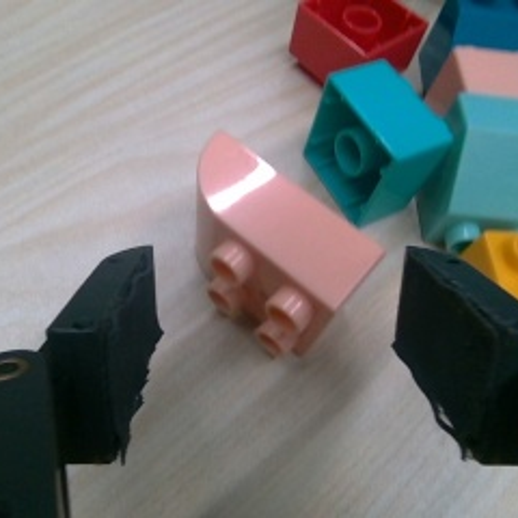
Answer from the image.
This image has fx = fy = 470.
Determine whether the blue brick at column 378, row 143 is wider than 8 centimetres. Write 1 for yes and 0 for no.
0

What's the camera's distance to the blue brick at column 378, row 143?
About 11.6 centimetres

